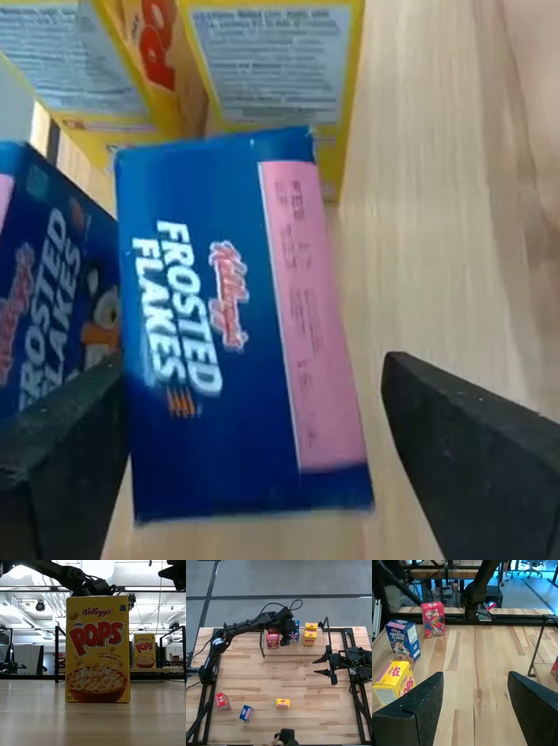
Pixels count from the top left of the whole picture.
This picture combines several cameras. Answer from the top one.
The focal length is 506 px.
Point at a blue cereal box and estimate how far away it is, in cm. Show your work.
Location: (240, 319)
Edges: (227, 136), (253, 514)
Size in pixels = √((253 − 227)² + (514 − 136)²) = 379 px
Physical size ≈ 6.8 cm
Distance = focal length × physical size / size in pixels = 506 × 6.8 / 379 = 9.1 cm
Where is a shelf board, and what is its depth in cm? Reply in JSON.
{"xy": [461, 187], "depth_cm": 20.9}
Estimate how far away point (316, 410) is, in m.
0.084
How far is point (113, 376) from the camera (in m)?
0.090
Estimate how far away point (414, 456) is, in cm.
9.2
